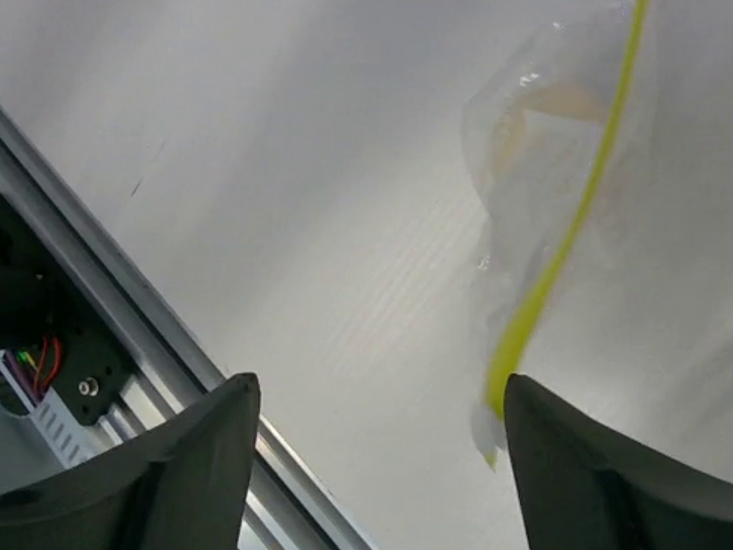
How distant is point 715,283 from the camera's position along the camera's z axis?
250 millimetres

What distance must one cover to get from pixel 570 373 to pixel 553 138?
0.11 metres

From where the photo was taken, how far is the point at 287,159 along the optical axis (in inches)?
13.88

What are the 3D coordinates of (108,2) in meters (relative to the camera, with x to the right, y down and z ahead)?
(-0.176, -0.186, 0.419)

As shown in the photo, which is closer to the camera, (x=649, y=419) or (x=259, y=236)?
(x=649, y=419)

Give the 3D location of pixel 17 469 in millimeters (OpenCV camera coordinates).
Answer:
(-285, 159, 480)

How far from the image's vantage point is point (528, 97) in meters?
0.29

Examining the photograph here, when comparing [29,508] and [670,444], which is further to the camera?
[670,444]

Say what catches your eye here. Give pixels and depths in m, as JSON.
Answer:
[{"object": "zip-top bag", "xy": [529, 168], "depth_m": 0.288}]

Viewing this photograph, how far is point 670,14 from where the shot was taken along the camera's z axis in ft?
0.85

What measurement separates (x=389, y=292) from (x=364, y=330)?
1.03 inches

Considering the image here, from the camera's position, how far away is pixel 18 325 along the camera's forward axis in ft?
1.35

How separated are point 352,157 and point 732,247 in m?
0.19

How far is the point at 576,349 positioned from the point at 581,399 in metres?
0.02

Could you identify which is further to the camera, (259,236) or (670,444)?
(259,236)

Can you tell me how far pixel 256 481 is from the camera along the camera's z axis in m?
0.37

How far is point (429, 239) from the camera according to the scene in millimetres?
312

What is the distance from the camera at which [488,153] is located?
0.974ft
